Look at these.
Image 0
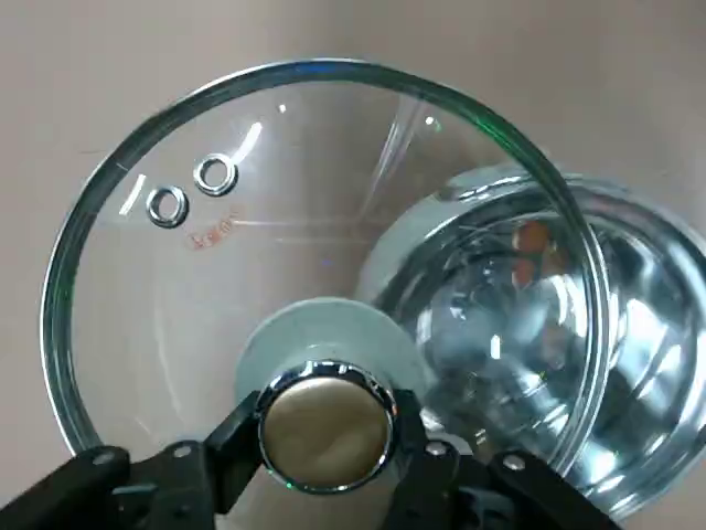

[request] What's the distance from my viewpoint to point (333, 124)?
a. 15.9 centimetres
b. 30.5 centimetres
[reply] b
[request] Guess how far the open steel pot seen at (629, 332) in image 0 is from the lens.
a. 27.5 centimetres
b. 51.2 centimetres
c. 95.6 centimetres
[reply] a
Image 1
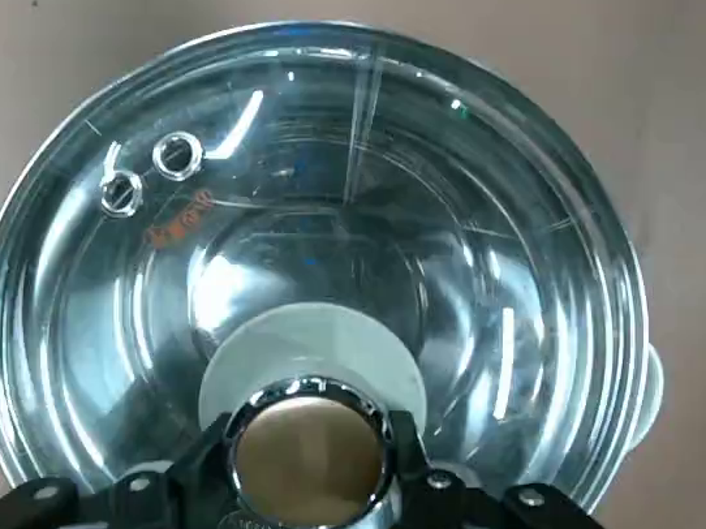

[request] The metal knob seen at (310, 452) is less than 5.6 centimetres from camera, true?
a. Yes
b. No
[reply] b
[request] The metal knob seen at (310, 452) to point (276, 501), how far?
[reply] 1.5 centimetres
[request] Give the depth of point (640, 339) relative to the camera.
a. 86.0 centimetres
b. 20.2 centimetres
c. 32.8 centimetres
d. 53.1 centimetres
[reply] b
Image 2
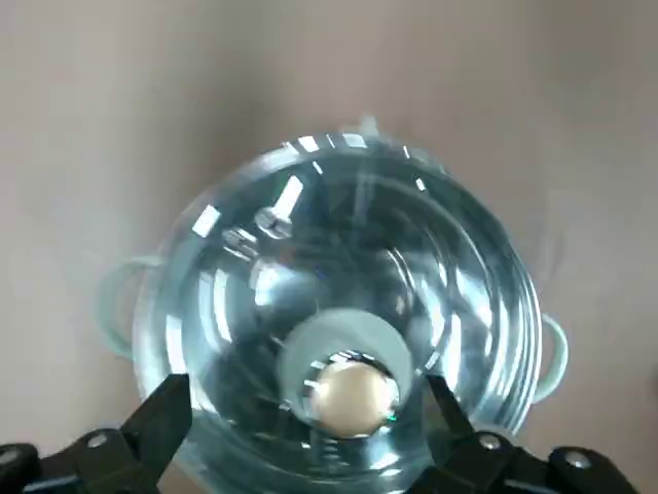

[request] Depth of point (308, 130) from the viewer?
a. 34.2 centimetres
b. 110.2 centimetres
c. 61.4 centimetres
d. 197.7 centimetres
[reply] a
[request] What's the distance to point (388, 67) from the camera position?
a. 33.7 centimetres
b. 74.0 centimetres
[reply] a
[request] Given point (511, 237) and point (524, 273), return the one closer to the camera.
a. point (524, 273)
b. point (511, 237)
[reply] a
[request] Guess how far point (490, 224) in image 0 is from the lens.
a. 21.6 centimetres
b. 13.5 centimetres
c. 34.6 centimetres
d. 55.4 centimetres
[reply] a
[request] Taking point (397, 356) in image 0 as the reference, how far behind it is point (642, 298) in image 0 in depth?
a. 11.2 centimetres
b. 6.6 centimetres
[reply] a
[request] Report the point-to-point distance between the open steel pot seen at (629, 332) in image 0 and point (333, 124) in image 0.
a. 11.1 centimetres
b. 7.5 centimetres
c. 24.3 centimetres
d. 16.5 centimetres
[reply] c
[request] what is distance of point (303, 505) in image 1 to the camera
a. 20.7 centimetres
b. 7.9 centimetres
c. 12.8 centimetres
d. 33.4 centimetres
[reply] c
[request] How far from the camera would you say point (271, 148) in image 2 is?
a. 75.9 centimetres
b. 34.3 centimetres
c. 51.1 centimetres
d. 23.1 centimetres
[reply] b
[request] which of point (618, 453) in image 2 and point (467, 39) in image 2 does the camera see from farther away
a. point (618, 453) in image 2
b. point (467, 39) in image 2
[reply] a
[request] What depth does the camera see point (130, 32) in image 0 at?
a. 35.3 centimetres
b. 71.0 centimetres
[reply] a
